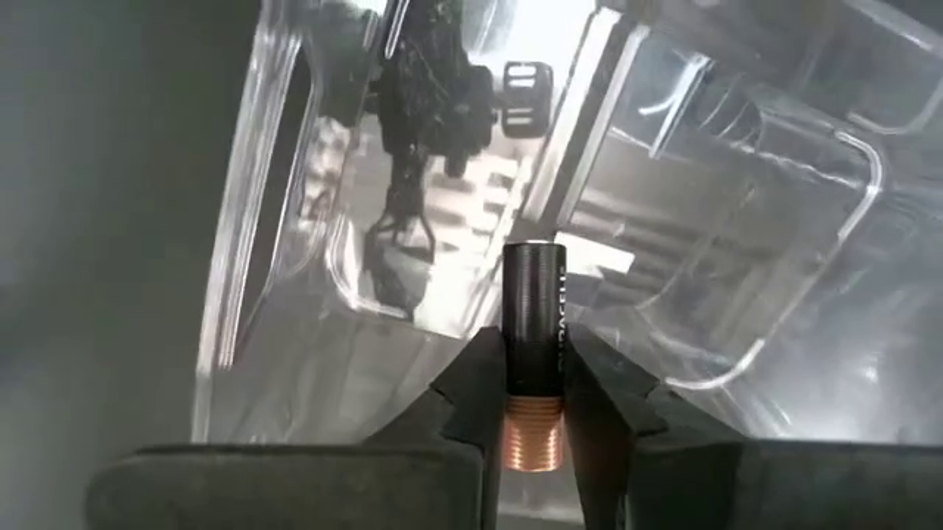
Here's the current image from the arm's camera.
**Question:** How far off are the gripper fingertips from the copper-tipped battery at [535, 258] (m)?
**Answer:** about 0.025 meters

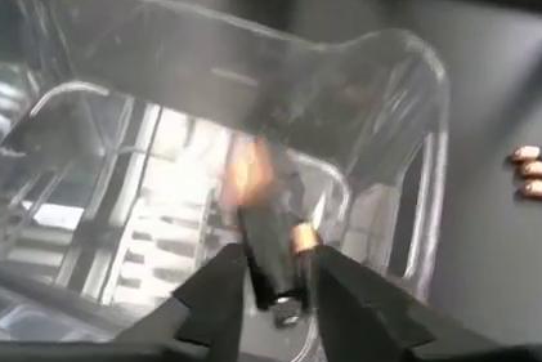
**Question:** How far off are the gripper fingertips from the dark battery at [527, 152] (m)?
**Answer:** about 0.318 meters

